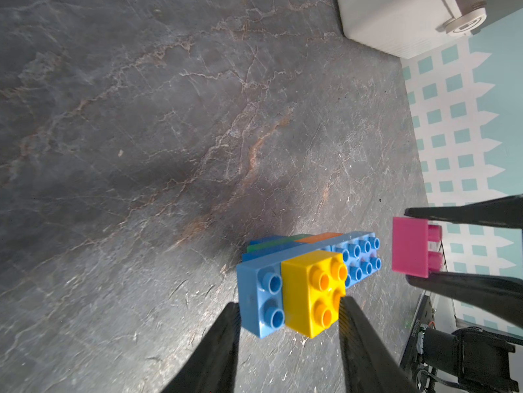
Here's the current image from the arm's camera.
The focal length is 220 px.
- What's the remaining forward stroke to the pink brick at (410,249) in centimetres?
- 4.1 cm
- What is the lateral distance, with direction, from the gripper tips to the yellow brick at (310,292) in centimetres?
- right by 1.1 cm
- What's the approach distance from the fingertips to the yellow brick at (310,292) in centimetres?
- 1.2 cm
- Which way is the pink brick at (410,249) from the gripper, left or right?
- right
